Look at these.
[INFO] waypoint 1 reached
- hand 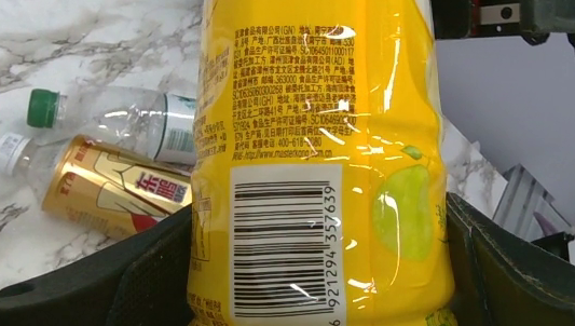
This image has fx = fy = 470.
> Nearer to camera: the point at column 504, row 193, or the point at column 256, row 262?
point at column 256, row 262
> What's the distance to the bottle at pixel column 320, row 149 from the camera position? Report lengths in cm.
9.0
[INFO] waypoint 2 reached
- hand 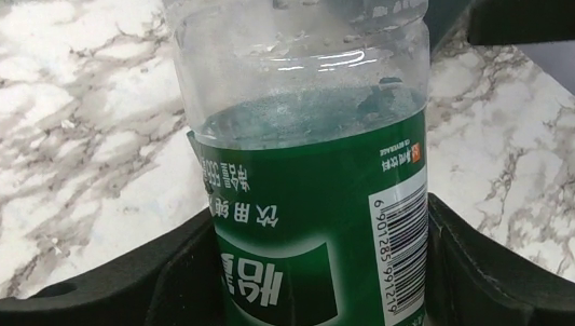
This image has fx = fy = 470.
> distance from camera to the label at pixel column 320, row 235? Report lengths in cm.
9.2
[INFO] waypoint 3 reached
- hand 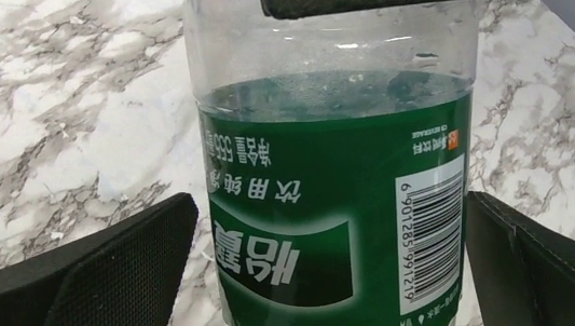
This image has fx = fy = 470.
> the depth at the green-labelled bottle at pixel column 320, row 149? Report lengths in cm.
8.9
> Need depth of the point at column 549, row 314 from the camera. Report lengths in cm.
8.5
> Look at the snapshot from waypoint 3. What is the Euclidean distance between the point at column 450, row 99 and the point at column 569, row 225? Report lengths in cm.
49.9
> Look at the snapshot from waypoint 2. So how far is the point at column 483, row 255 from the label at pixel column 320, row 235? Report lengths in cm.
3.3
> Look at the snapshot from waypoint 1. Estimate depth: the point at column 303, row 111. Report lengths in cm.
9.3
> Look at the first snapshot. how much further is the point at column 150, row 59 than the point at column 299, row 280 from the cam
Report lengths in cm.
44.4
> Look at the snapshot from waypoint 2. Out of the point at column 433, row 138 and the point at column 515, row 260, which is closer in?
point at column 515, row 260
